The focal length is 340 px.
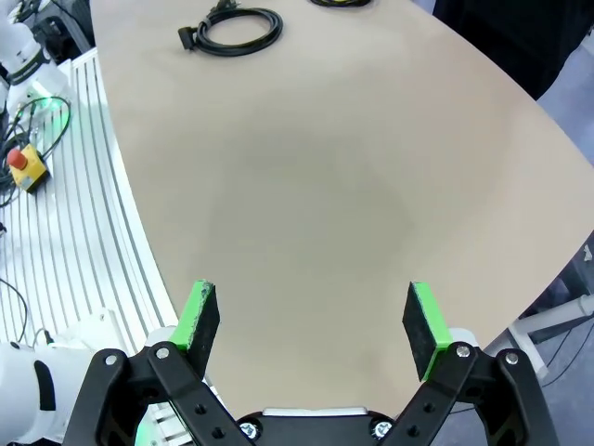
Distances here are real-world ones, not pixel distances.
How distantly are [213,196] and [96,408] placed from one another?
32.6cm

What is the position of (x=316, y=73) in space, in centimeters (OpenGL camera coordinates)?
(2.6, 22.8, -44.9)

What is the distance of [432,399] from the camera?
0.07m

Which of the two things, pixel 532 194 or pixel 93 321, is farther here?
pixel 93 321

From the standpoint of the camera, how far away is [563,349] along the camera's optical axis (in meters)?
1.02

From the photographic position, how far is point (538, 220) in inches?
13.58

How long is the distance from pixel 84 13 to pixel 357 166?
204.3 cm

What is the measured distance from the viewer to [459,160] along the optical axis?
0.38m

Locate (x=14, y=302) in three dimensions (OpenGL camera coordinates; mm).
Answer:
(-575, -143, -490)

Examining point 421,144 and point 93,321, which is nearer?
point 421,144

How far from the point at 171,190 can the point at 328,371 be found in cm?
27.2

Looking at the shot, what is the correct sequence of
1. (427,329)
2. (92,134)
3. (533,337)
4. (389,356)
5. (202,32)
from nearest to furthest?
(427,329), (389,356), (202,32), (92,134), (533,337)

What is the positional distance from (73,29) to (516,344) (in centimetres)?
266.1

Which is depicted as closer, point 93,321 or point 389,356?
point 389,356

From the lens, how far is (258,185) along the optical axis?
381mm

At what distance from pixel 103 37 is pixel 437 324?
0.80 metres

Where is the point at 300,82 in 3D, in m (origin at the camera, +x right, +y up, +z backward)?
(0.002, 0.211, -0.443)

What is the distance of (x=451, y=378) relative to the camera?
0.266 feet

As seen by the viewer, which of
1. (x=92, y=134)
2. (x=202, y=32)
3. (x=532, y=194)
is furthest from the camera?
(x=92, y=134)

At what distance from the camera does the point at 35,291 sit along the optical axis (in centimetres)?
49.7

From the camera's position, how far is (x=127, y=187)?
22.26 inches

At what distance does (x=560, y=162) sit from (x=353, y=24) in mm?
403

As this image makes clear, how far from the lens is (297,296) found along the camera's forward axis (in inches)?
13.00
